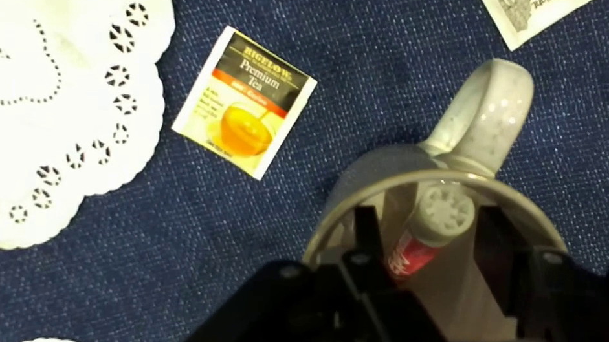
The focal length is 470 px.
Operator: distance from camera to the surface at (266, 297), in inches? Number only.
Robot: 4
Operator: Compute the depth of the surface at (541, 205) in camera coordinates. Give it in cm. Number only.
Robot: 26
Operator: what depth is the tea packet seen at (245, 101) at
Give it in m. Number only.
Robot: 0.26
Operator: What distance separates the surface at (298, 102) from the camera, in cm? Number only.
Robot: 26
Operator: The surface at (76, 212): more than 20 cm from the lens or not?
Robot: Yes.
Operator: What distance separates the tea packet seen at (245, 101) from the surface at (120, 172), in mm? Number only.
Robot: 82
